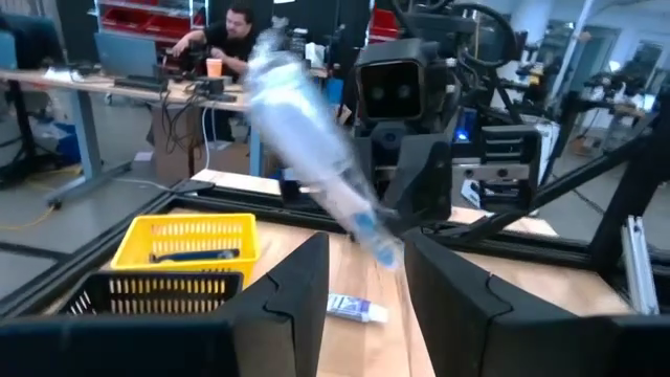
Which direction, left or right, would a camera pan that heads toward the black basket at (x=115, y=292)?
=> left
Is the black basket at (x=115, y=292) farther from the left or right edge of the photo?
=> right
